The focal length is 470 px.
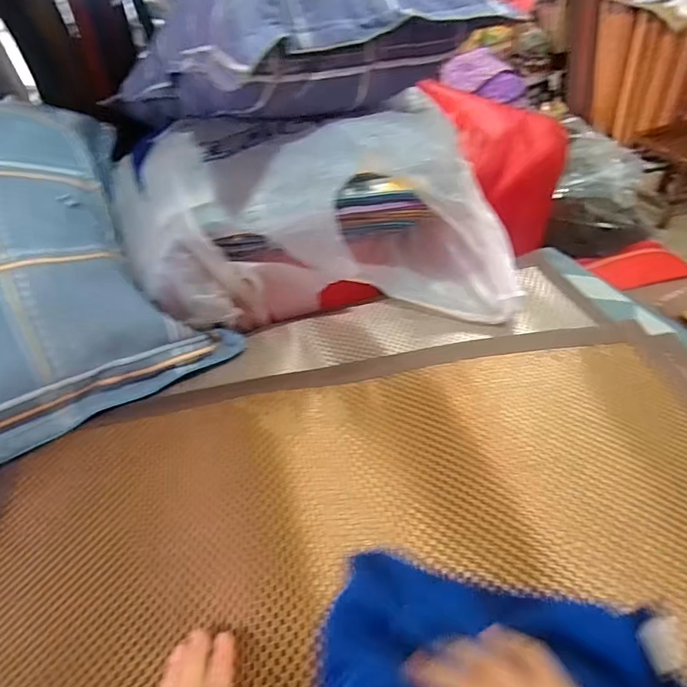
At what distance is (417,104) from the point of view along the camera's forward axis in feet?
2.11

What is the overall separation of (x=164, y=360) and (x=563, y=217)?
0.85 m

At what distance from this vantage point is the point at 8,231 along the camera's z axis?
0.56 meters

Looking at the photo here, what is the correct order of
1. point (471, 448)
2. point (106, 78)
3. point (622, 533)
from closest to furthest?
1. point (622, 533)
2. point (471, 448)
3. point (106, 78)

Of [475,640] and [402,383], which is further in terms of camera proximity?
[402,383]

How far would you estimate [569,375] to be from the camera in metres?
0.53

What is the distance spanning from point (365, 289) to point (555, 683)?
0.49m

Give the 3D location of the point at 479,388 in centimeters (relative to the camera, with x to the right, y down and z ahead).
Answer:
(15.2, 5.0, 52.7)

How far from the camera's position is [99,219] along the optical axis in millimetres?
647

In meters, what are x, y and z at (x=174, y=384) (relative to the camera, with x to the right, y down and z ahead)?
(-0.214, 0.052, 0.597)

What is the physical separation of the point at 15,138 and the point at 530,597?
2.893ft

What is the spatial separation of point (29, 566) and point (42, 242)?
365 mm

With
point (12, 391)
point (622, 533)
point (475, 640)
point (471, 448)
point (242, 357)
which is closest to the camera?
point (475, 640)

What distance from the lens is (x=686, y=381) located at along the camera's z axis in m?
0.51

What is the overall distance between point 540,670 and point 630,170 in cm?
122.2

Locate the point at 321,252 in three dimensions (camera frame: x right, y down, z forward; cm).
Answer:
(-2.7, -11.2, 57.8)

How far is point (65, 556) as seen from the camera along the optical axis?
460 millimetres

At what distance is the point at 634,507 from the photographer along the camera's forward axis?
0.41 m

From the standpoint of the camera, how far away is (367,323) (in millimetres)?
647

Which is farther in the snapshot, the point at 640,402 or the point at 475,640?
the point at 640,402

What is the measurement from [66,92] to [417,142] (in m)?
0.71

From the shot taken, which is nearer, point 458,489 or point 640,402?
point 458,489

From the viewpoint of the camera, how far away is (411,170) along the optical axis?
1.851ft
